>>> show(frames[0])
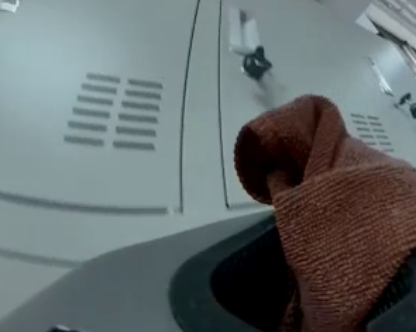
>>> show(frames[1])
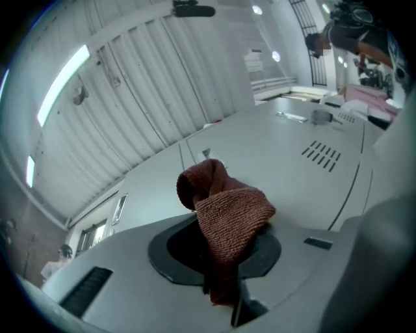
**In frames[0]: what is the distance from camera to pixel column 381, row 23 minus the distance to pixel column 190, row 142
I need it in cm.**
219.0 cm

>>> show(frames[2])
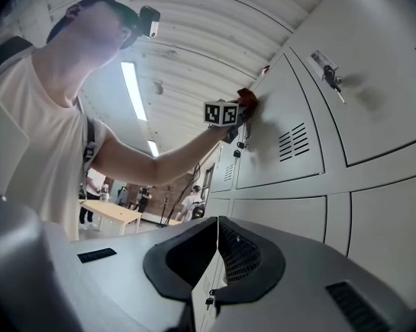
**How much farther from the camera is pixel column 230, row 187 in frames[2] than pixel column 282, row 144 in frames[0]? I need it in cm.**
30.5 cm

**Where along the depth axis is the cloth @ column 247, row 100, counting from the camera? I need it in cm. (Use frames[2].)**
34.2 cm

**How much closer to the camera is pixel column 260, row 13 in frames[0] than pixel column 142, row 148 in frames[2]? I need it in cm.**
418.7 cm

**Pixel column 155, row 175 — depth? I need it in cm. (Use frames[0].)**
15.6 cm

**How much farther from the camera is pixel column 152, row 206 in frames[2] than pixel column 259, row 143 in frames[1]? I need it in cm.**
425.9 cm

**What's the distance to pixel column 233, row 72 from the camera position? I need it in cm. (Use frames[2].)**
119.3 cm

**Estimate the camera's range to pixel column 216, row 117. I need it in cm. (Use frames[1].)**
139.2 cm

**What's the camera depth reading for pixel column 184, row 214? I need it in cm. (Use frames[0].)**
14.9 cm

